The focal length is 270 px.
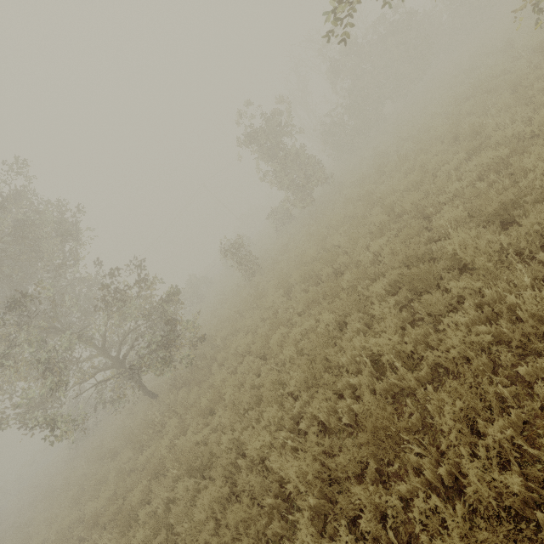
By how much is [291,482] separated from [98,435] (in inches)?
772

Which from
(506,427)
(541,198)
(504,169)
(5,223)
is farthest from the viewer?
(5,223)

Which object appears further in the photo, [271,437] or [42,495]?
[42,495]

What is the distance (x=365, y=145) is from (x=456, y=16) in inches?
463

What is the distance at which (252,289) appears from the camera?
15188 mm

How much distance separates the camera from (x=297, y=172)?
17891mm

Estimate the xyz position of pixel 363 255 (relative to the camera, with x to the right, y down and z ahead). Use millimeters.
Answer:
(2596, -471, 7727)

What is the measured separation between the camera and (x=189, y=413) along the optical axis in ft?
29.8

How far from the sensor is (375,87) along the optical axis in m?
20.2

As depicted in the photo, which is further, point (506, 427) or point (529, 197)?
point (529, 197)

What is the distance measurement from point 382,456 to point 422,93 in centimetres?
2275

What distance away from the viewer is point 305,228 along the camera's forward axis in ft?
54.0

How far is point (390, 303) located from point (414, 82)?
21.8 metres

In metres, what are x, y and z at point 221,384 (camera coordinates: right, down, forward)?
(-1.59, 3.53, 8.53)

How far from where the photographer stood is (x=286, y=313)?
9.38 metres

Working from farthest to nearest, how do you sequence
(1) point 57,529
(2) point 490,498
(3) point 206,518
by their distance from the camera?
(1) point 57,529, (3) point 206,518, (2) point 490,498

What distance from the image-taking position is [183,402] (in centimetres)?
990

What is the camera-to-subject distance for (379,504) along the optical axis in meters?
3.25

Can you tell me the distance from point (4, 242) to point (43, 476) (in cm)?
2537

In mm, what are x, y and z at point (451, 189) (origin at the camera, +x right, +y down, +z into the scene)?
(4324, -1973, 6543)

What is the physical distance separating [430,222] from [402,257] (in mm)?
2089

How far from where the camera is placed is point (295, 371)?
6.19 meters

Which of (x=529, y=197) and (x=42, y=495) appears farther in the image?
(x=42, y=495)
